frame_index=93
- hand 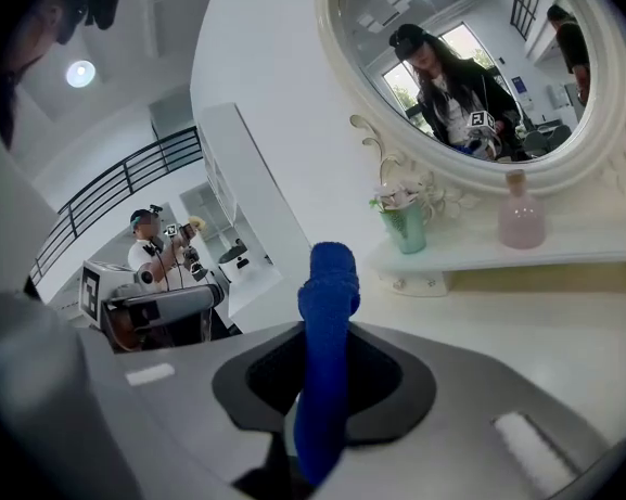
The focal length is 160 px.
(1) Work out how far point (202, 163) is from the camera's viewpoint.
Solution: 96.1 inches.
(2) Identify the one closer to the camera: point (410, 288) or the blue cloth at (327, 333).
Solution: The blue cloth at (327, 333).
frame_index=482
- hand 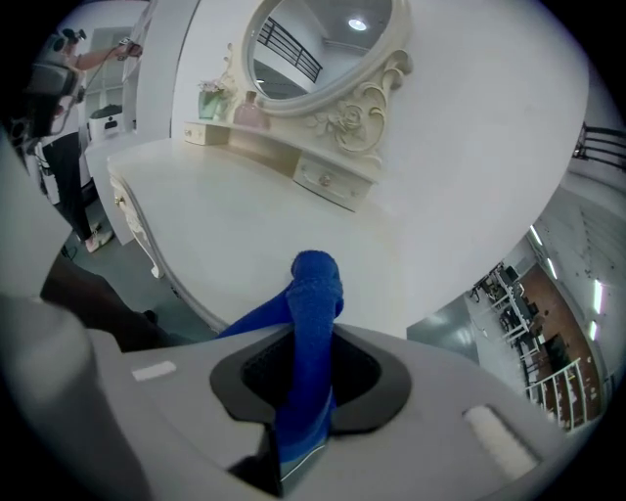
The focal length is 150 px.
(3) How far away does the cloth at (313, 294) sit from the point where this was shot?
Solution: 3.7 inches.
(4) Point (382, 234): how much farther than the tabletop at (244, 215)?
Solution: 3.9 inches.
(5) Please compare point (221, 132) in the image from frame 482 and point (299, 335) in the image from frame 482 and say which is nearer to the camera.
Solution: Point (299, 335) in the image from frame 482.
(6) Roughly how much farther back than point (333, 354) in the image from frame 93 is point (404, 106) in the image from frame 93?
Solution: 5.8 inches.
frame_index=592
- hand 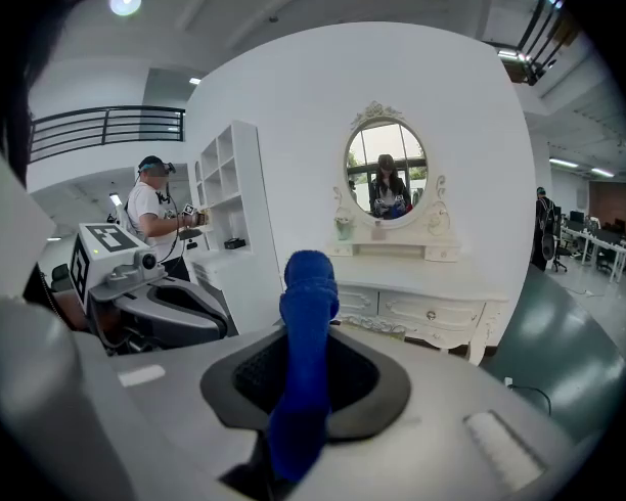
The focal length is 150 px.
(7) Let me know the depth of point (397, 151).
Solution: 27.7 inches.
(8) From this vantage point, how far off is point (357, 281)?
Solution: 23.7 inches.
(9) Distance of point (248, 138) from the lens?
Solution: 42.1 inches.
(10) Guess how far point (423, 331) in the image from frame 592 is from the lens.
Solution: 19.3 inches.
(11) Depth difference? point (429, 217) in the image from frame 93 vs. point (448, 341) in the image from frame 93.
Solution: 4.3 inches.
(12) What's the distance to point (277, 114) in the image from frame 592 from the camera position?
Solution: 38.7 inches.
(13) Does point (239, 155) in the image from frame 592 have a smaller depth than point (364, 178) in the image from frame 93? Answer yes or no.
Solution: No.
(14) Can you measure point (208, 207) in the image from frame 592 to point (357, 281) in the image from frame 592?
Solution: 64.7 inches.
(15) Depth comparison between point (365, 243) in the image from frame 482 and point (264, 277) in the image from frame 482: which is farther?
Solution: Point (365, 243) in the image from frame 482.
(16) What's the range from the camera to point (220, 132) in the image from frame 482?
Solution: 15.6 inches.
